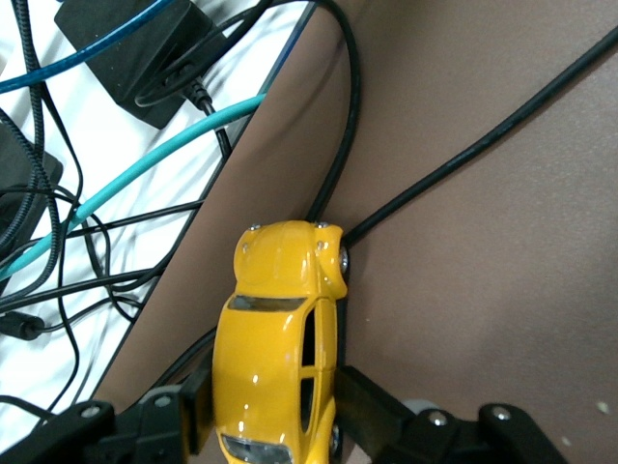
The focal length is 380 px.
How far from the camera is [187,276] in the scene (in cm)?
21.0

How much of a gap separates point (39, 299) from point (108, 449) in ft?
0.511

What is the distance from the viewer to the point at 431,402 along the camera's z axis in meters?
0.137

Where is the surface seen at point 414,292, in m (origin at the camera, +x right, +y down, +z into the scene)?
(0.041, 0.024, 0.150)

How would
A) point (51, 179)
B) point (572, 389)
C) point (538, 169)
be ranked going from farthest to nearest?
point (51, 179) → point (538, 169) → point (572, 389)

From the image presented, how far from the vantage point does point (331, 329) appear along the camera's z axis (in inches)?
5.50

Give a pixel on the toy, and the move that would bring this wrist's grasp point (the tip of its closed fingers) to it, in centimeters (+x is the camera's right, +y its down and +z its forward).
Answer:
[281, 338], offset (0.1, -2.4, -3.7)

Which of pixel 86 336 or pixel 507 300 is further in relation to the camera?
pixel 86 336

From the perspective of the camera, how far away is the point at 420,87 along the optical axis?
172mm

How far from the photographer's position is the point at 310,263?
141 mm

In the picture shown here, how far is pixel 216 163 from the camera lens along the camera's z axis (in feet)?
0.778

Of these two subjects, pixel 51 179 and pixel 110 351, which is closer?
pixel 110 351

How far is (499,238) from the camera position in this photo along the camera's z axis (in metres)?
0.140

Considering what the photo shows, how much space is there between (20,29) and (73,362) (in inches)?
8.03

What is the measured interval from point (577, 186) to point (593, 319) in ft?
0.152

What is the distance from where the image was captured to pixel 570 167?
135 mm

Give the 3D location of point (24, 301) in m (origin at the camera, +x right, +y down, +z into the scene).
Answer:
(-0.181, 0.043, 0.233)

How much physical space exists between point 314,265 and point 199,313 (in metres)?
0.091
